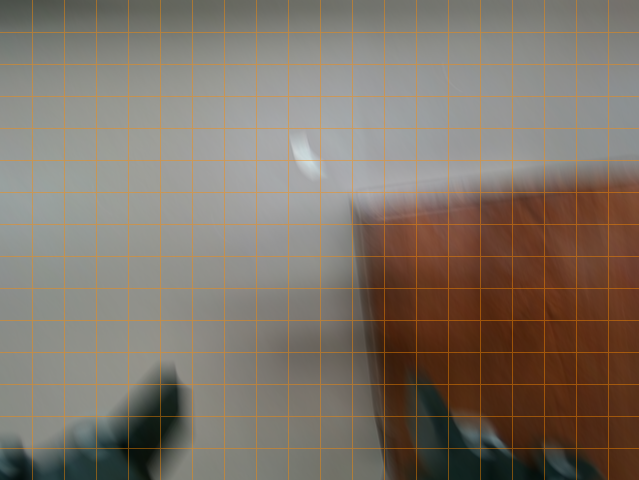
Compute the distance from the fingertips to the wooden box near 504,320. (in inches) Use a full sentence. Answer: From the end effector fingertips to the wooden box near 504,320 it is 10.4 inches.
